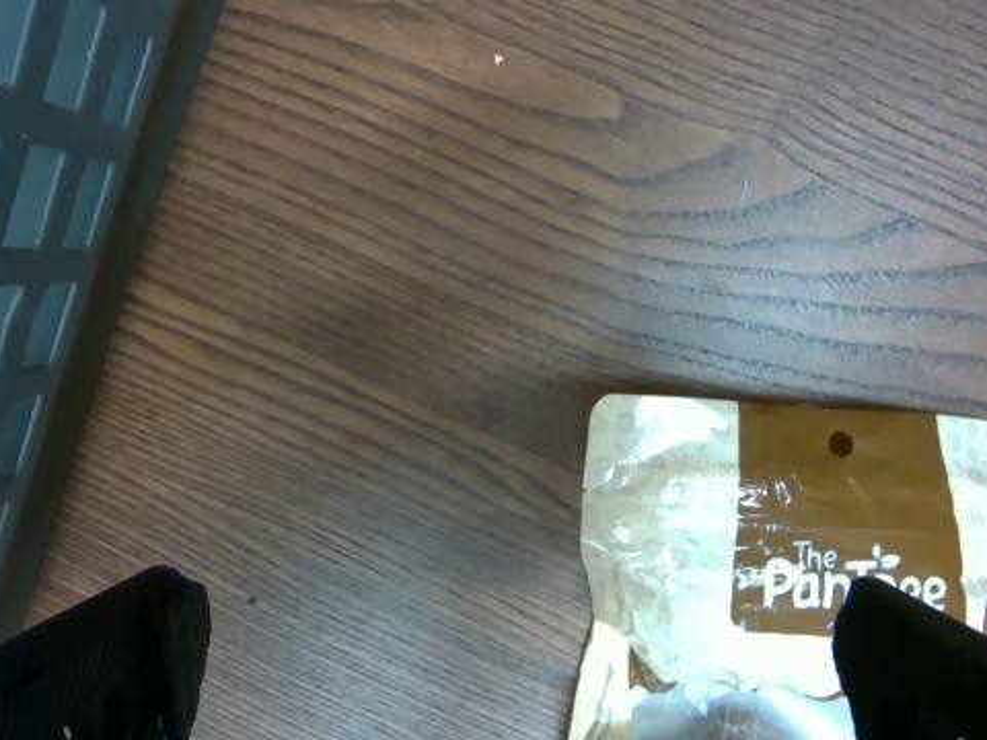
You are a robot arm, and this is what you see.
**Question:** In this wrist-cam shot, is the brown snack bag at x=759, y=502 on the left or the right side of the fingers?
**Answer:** right

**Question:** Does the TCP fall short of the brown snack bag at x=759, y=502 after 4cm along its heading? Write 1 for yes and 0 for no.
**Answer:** 1

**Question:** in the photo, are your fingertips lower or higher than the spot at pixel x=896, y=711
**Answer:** higher

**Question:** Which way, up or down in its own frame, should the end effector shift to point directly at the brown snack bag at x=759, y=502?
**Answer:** down

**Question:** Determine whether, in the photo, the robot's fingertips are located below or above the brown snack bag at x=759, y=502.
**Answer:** below

